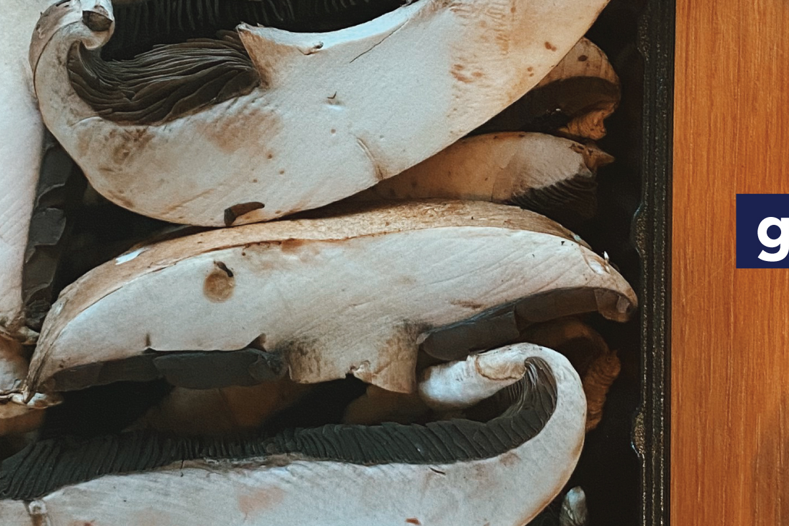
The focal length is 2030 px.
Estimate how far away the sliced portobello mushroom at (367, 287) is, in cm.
39.1
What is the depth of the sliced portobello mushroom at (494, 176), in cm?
41.0
